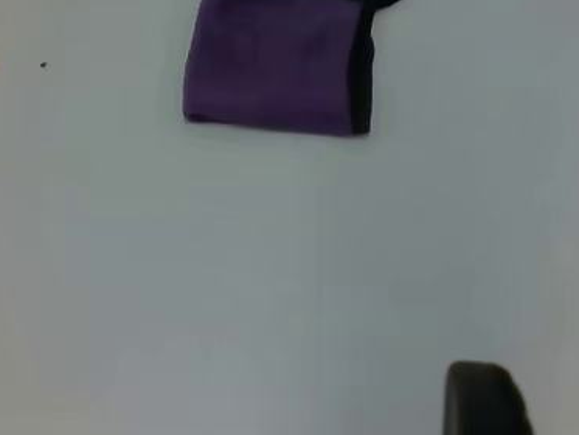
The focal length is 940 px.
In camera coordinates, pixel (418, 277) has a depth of 523 mm.
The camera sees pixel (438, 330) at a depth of 509 mm.
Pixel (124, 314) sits 510 mm from the camera.
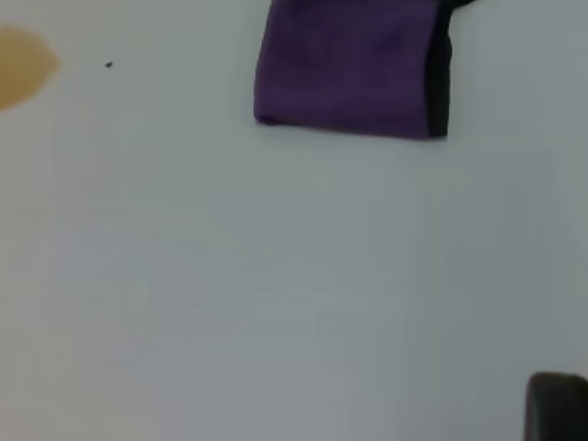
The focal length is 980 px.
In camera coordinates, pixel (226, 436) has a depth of 486 mm.
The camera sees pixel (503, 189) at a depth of 545 mm.
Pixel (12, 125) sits 582 mm from the camera.
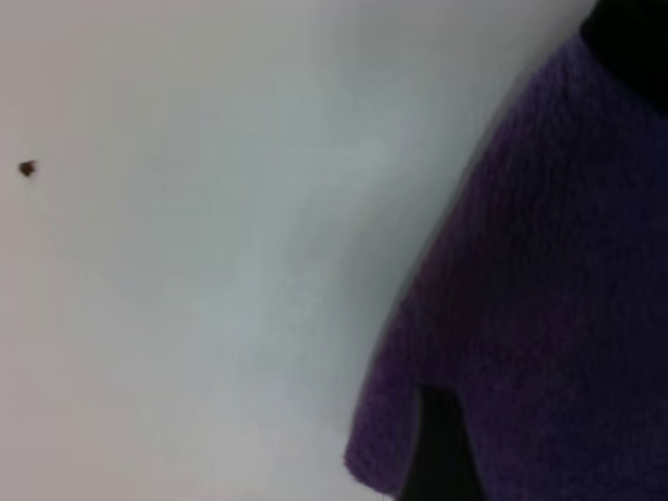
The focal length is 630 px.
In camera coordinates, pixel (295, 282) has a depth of 162 mm.
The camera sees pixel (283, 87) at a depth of 149 mm.
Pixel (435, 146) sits 150 mm from the camera.
